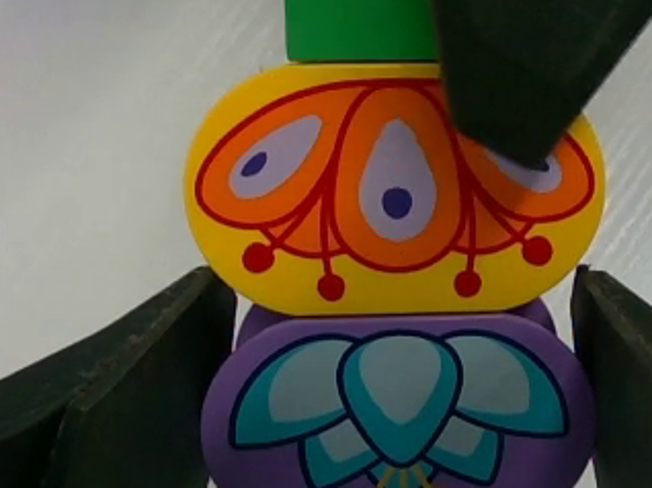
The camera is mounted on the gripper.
camera-to-purple brick seen at (394, 415) distance (centimeters)	12.2
3D dist the purple brick seen at (394, 415) to the point at (650, 484) (centimeters)	3.9
estimated depth of the point at (320, 445) (centimeters)	12.4
the point at (322, 331) depth estimate (centimeters)	12.1
the point at (167, 308) observed depth (centimeters)	12.8
the point at (632, 212)/the point at (650, 484) closer to camera	point at (650, 484)
lens-to-point at (480, 431) distance (centimeters)	12.0
sensor-to-point at (597, 148) distance (centimeters)	11.2
